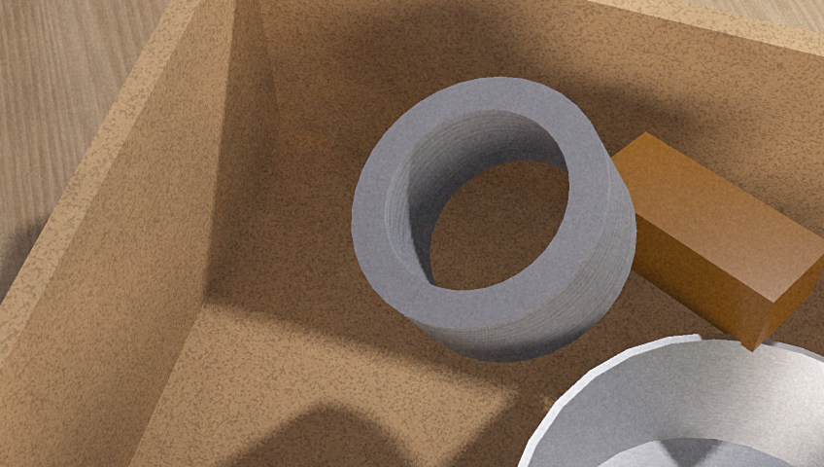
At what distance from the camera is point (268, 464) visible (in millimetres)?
529

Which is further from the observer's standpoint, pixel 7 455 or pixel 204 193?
pixel 204 193

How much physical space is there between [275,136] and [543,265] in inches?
10.79

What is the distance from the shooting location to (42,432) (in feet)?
1.380

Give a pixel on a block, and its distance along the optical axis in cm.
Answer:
(715, 243), 42.3 cm

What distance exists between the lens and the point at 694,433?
1.452ft

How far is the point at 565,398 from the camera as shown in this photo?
386 millimetres

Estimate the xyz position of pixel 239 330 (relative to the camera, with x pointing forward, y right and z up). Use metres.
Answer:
(0.564, -0.092, -0.052)

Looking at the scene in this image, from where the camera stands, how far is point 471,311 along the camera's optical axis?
39.1 centimetres

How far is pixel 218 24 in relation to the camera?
0.486m

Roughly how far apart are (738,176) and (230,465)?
29.3 centimetres

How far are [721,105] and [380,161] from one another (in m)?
0.170

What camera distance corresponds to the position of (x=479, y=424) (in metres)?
0.539

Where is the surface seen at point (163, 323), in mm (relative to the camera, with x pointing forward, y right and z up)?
(521, -123, -44)

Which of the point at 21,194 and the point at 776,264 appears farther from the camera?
the point at 21,194

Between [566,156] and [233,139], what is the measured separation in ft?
0.700

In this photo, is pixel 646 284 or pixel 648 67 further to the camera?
pixel 646 284

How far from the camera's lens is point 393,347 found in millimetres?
560
